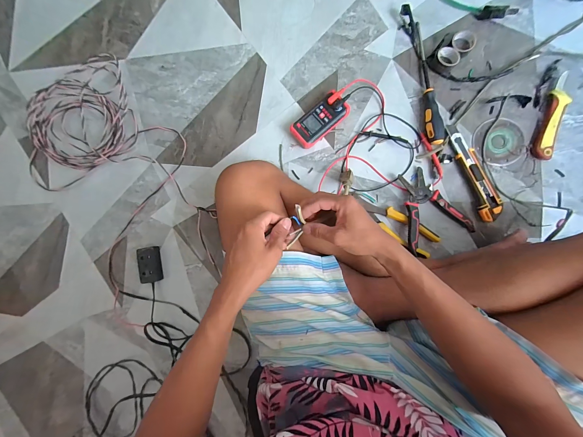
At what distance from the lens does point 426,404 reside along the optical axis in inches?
12.85

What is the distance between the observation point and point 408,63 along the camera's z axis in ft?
1.674

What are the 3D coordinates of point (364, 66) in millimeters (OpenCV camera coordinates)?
(155, -323, 521)

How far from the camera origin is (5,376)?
610mm

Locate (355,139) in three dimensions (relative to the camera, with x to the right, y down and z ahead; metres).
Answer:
(0.135, -0.167, 0.516)

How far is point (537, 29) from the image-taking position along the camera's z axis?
1.556 feet

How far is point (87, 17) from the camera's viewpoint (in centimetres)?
61.4

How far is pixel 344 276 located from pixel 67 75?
816 millimetres

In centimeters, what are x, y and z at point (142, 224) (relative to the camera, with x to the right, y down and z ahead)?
(-34.9, 1.4, 57.6)

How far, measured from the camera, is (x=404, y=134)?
0.503 meters

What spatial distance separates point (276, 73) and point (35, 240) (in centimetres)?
71.0

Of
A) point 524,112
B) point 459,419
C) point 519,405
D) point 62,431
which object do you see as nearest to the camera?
point 519,405

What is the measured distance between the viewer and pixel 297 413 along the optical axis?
347mm

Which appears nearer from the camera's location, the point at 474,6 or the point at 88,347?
the point at 474,6

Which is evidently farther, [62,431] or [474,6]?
[62,431]

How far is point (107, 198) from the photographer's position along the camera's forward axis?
58.7 centimetres

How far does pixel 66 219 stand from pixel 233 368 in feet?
1.777

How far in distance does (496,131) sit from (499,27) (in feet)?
0.709

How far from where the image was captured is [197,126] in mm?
568

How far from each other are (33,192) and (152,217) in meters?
0.337

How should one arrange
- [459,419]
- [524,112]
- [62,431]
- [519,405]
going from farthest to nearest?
[62,431]
[524,112]
[459,419]
[519,405]

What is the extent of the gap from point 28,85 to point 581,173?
1.246m

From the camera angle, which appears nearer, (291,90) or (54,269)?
(291,90)
